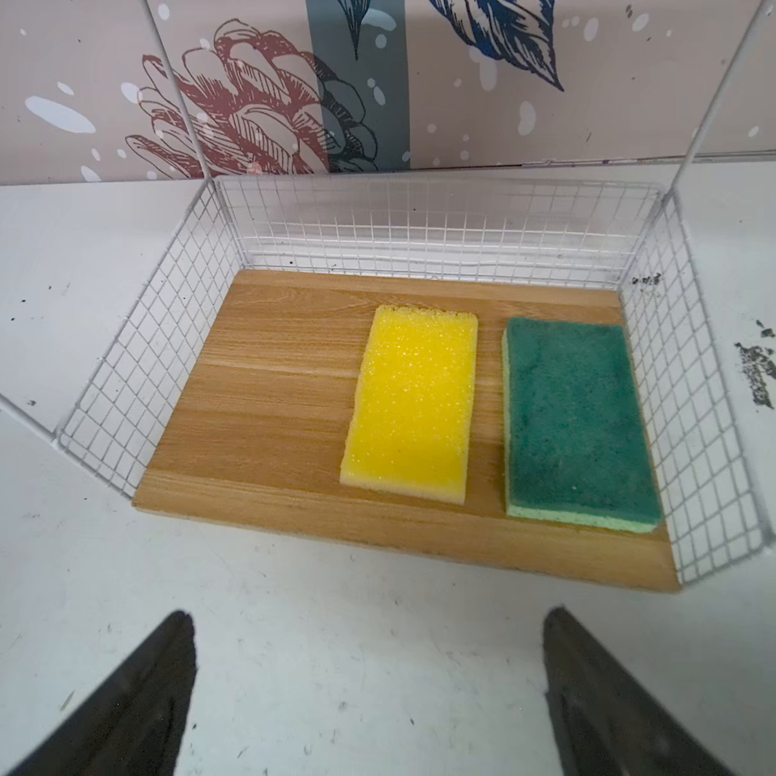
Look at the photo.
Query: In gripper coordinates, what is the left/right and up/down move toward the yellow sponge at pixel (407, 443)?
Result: It's 23 millimeters right and 48 millimeters down in the gripper's frame.
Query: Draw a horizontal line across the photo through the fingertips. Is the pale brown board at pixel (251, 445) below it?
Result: No.
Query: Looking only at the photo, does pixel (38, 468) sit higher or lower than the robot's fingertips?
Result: In the photo, pixel (38, 468) appears higher than the robot's fingertips.
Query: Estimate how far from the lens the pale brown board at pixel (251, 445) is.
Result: Looks like 267 millimeters.
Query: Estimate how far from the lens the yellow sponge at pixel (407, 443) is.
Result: Looks like 239 millimeters.
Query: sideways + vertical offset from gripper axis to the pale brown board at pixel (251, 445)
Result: Go 69 millimeters left and 66 millimeters down.
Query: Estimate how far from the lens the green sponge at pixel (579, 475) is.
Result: Looks like 220 millimeters.
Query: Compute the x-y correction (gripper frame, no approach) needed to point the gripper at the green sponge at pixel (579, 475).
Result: The in-plane displacement from the gripper axis to the green sponge at pixel (579, 475) amounts to 109 millimeters right and 51 millimeters down.
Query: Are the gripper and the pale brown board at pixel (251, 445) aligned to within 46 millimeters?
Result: No.
